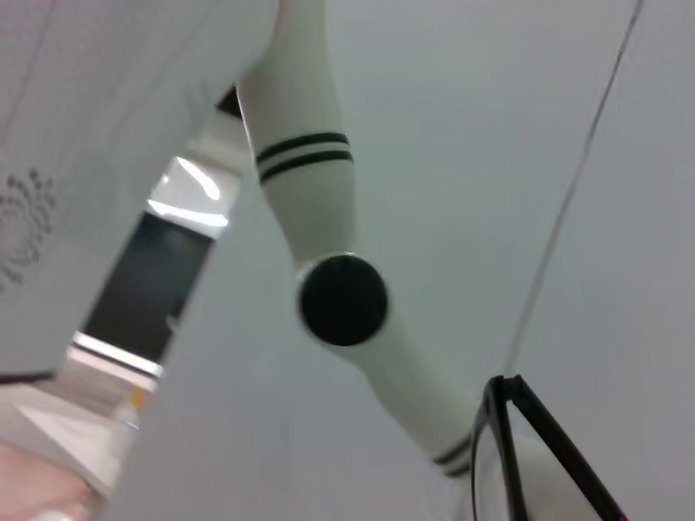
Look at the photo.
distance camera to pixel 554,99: 824 mm.
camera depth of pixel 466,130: 816 mm.
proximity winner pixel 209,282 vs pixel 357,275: Pixel 357,275.
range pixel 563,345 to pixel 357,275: 416 mm.
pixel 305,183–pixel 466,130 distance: 435 mm.
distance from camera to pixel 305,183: 431 mm.
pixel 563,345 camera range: 750 mm.
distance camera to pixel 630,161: 801 mm.
